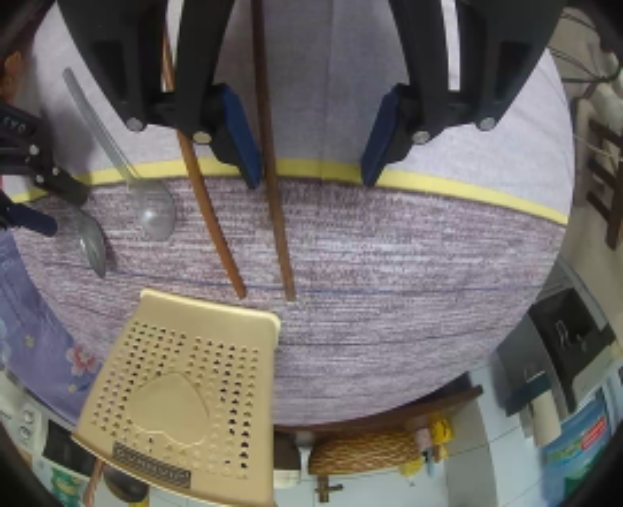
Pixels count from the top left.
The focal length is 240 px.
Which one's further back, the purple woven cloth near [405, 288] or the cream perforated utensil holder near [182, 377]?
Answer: The purple woven cloth sits farther back.
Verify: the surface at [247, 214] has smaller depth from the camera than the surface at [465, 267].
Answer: yes
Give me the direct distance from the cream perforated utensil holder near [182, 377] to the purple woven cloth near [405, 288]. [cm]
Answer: Just about 17.7cm.
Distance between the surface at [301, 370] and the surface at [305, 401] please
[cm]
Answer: About 12.8cm, straight-line.
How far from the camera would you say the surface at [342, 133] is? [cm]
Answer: Roughly 11.3cm.
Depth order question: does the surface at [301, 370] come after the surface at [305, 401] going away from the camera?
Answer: no
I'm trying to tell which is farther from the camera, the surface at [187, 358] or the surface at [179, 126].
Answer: I'd go with the surface at [187, 358].
